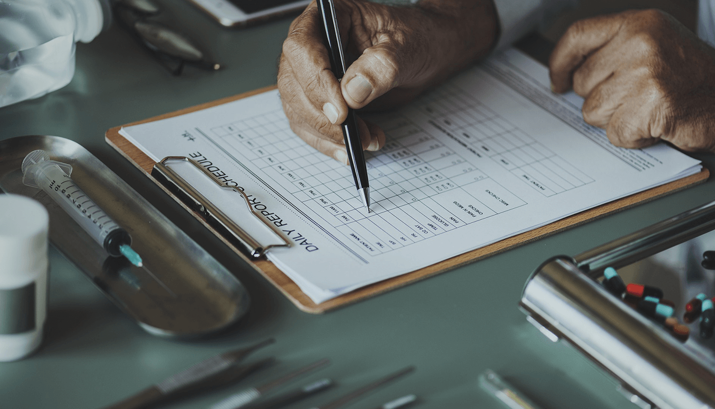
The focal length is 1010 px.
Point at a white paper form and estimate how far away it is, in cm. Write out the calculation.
Pixel: (417, 174)
Edge pixels: (125, 136), (695, 162)
Size in the image = √((695 - 125)² + (162 - 136)²) = 571 px
Physical size ≈ 36.7 cm
Distance = focal length × physical size / size in the image = 1010 × 36.7 / 571 = 64.9 cm
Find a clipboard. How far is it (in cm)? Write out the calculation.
Pixel: (388, 282)
Edge pixels: (105, 136), (706, 179)
Size in the image = √((706 - 105)² + (179 - 136)²) = 603 px
Physical size ≈ 34.6 cm
Distance = focal length × physical size / size in the image = 1010 × 34.6 / 603 = 58.0 cm
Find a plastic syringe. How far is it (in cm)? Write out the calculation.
Pixel: (76, 204)
Edge pixels: (25, 157), (141, 265)
Size in the image = √((141 - 25)² + (265 - 157)²) = 158 px
Physical size ≈ 9.0 cm
Distance = focal length × physical size / size in the image = 1010 × 9.0 / 158 = 57.5 cm
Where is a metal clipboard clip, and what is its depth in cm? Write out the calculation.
Pixel: (211, 209)
Edge pixels: (154, 165), (289, 246)
Size in the image = √((289 - 154)² + (246 - 165)²) = 157 px
Physical size ≈ 9.1 cm
Distance = focal length × physical size / size in the image = 1010 × 9.1 / 157 = 58.5 cm
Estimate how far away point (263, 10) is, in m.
0.845
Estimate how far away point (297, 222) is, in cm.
58.5
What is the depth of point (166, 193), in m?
0.603
